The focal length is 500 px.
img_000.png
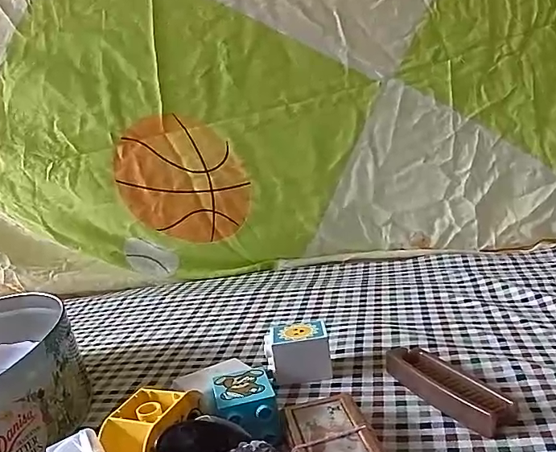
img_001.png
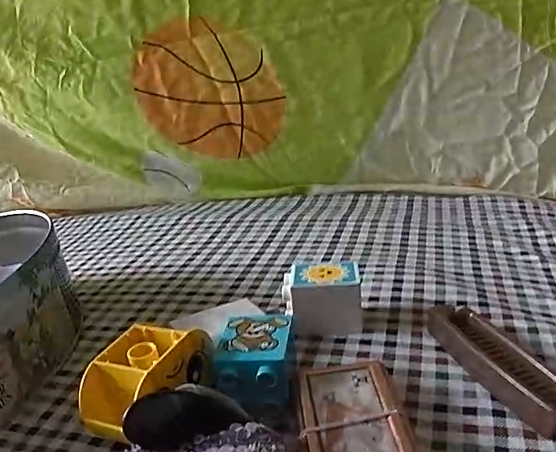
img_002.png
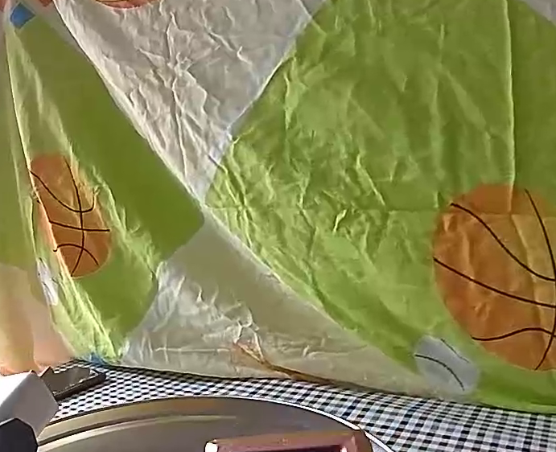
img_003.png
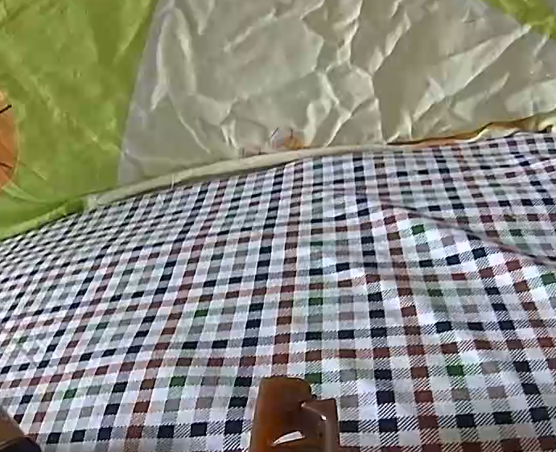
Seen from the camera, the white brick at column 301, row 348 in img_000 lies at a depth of 31 cm.
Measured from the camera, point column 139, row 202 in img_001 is 58 cm away.
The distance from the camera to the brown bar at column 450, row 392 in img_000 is 25 cm.
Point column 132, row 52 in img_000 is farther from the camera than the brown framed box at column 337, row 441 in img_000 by 31 cm.
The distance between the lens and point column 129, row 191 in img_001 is 57 cm.
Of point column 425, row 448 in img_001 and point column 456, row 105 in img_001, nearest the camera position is point column 425, row 448 in img_001.
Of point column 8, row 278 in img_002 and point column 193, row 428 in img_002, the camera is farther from point column 8, row 278 in img_002.
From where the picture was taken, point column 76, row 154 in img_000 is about 56 cm away.
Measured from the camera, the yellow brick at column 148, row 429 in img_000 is 21 cm away.
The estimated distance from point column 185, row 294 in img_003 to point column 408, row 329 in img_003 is 12 cm.
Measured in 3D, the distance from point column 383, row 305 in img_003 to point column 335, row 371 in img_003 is 4 cm.
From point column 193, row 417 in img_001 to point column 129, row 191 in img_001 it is 45 cm.
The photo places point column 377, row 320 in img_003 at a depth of 20 cm.
